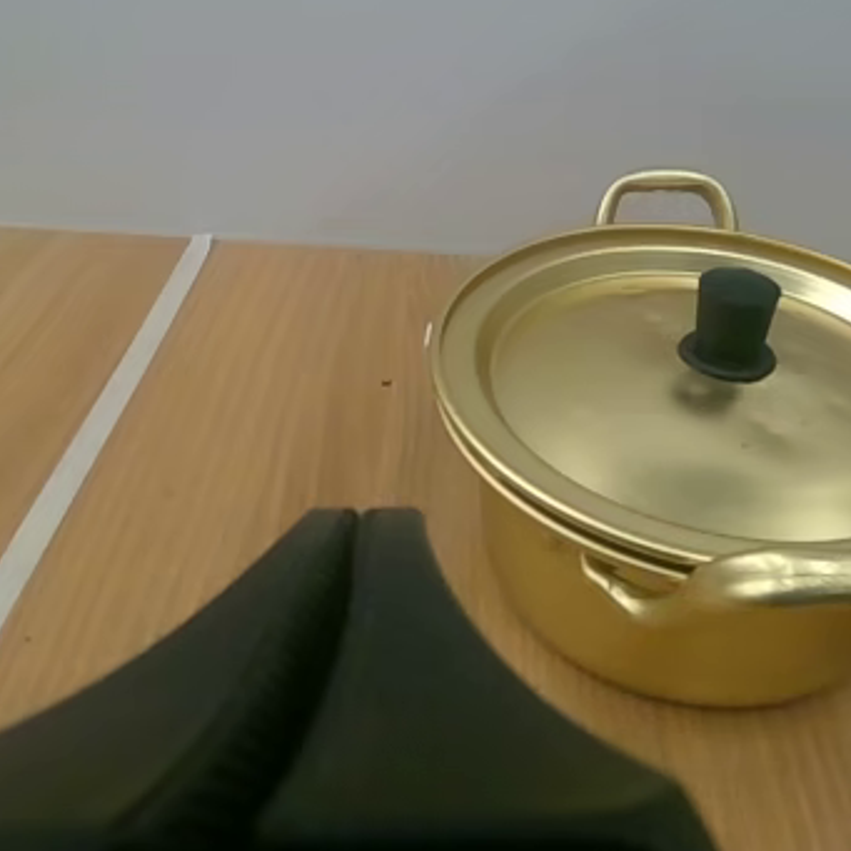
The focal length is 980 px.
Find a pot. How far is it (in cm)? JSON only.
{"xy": [737, 445], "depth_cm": 25.2}
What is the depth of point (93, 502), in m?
0.32
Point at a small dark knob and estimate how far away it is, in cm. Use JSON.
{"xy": [737, 303], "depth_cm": 26.3}
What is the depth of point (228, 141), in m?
0.47
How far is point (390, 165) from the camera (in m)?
0.47
